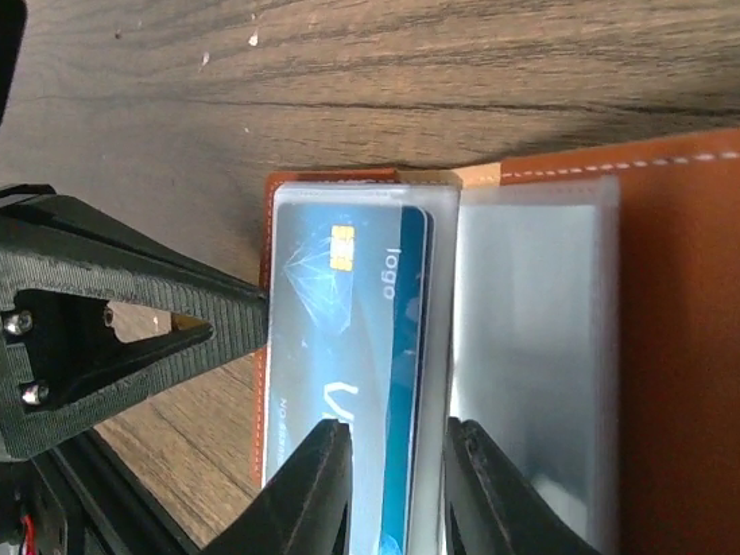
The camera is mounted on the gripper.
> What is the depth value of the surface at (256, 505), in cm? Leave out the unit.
6.5
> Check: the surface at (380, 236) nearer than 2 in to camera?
No.
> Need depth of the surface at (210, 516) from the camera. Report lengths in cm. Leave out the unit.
21.5
